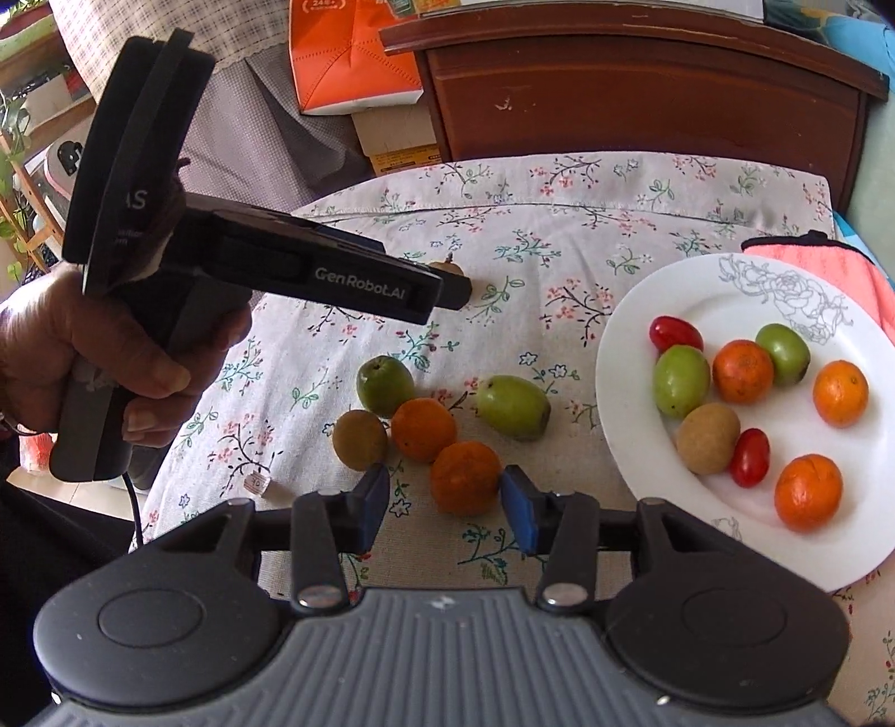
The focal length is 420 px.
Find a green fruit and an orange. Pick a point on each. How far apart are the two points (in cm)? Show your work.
Green fruit: at (514, 407), depth ≈ 17.9 cm
Orange: at (464, 475), depth ≈ 15.9 cm
Offset across the image ≈ 3.4 cm
Depth offset = 17.9 - 15.9 = 2.0 cm
Distance = sqrt(offset across the image^2 + depth offset^2) = sqrt(3.4^2 + 2.0^2) = 3.9 cm
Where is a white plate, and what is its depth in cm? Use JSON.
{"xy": [728, 296], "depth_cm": 20.1}
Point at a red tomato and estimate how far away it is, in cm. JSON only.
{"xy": [750, 463], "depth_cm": 13.2}
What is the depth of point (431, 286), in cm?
15.5
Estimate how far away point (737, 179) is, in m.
0.265
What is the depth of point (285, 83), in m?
0.407
